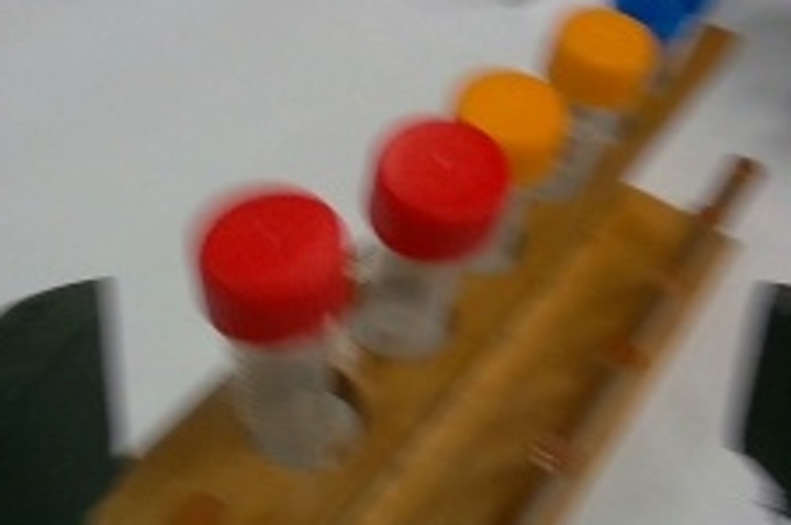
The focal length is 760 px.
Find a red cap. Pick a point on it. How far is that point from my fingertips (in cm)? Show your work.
Where the fingertips would meet: at (421, 345), depth ≈ 11.4 cm
Red cap: at (271, 250), depth ≈ 9.6 cm
Forward = object depth - fingertip depth = 9.6 - 11.4 = -1.8 cm
Right of the fingertips ≈ -2.0 cm
Down from the fingertips ≈ -1.3 cm
Total distance = √(forward² + right² + down²) = √((-1.8)² + (-2.0)² + (-1.3)²) = 3.0 cm
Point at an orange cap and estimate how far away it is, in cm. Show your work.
Pixel: (509, 103)
Edge pixels: (480, 74), (555, 158)
Size in the image = √((555 - 480)² + (158 - 74)²) = 113 px
Physical size ≈ 2.1 cm
Distance from the camera = focal length · physical size / size in the image = 760 · 2.1 / 113 = 14.1 cm
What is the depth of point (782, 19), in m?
0.422
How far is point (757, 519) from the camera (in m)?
0.225
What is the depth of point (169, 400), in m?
0.236
